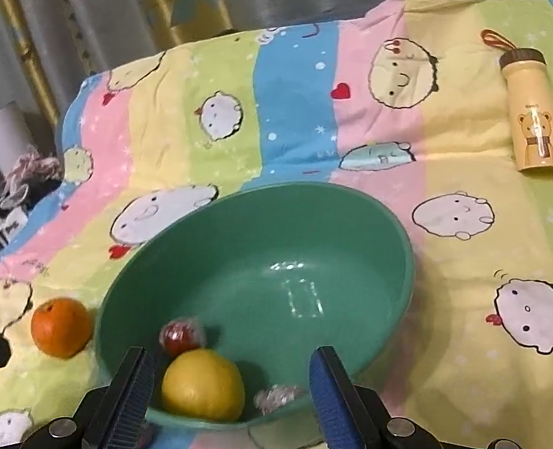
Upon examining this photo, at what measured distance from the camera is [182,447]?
0.21 metres

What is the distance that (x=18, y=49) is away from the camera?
3.227 feet

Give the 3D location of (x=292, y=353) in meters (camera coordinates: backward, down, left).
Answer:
(-0.261, 0.092, -0.013)

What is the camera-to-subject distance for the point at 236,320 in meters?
0.30

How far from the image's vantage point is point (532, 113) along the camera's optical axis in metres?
0.34

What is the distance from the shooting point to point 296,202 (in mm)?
300

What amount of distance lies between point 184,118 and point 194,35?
475 mm

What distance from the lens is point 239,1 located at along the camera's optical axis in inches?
33.64

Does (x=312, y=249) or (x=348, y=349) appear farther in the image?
(x=312, y=249)

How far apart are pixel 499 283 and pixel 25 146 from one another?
1.35 meters

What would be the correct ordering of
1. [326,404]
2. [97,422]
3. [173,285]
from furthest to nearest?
[173,285]
[326,404]
[97,422]

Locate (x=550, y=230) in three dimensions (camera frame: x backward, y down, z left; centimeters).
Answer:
(-28.4, -0.1, -25.6)

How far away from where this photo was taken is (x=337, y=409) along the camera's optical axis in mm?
88

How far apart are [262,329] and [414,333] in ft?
0.38

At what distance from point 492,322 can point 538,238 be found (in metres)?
0.12

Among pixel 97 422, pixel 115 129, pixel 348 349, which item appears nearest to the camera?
pixel 97 422

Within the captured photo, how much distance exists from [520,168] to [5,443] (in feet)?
1.94

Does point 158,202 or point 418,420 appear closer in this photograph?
point 418,420

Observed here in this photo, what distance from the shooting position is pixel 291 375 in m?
0.24

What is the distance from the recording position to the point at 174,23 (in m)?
0.88

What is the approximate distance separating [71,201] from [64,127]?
168mm

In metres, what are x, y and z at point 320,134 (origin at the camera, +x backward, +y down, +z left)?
(-0.520, -0.126, -0.062)

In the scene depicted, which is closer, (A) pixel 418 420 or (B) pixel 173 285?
(A) pixel 418 420
